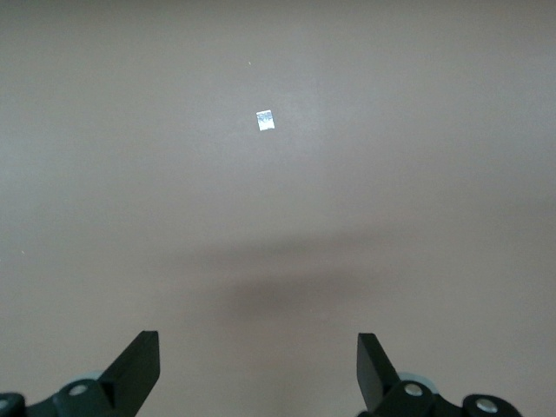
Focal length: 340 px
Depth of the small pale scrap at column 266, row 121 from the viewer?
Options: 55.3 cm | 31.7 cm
55.3 cm
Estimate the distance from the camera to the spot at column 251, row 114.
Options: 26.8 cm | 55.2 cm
55.2 cm
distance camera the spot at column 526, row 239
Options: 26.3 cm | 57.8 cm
57.8 cm
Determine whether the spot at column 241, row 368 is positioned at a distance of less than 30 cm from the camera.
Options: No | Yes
No
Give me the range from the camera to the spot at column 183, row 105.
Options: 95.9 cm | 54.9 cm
54.9 cm
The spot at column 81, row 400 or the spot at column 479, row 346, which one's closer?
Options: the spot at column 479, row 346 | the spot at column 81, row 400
the spot at column 81, row 400
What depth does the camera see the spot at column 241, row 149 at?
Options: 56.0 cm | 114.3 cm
56.0 cm
